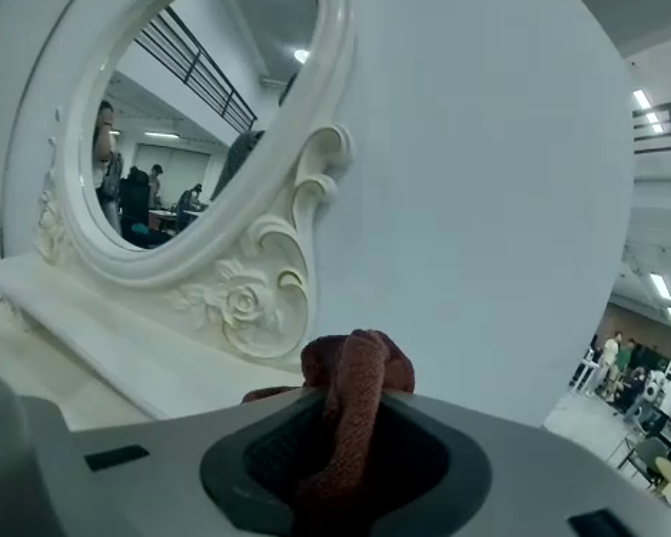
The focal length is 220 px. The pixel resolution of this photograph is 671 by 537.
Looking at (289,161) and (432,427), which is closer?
(432,427)

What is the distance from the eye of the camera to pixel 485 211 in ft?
0.87

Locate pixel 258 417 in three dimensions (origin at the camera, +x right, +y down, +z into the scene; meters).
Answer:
(-0.030, 0.055, 0.069)

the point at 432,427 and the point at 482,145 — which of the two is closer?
the point at 432,427

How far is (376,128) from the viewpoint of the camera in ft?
0.79

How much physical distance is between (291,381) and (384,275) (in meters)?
0.20

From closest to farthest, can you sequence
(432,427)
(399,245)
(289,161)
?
(432,427), (289,161), (399,245)

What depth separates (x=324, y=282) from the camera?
292 millimetres

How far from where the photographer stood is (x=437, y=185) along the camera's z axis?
25.8 centimetres

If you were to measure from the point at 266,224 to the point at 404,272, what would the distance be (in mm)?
185

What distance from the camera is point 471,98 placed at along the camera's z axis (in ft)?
0.76

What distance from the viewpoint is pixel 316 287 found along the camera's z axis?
0.951 feet

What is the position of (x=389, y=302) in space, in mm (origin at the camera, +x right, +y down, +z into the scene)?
(76, 48, 292)

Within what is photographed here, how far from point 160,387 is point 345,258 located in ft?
0.90

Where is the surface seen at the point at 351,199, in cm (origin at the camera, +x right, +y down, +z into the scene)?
(1.9, -8.5, 26.1)

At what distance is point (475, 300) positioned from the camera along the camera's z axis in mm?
291

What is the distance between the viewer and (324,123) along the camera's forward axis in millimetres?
218

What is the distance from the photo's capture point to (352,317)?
29.9cm

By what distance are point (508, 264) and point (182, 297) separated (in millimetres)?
490

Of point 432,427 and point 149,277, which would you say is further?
point 149,277

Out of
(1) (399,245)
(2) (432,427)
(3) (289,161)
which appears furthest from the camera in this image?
(1) (399,245)

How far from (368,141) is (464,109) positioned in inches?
6.00

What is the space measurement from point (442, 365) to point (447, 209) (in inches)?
9.69
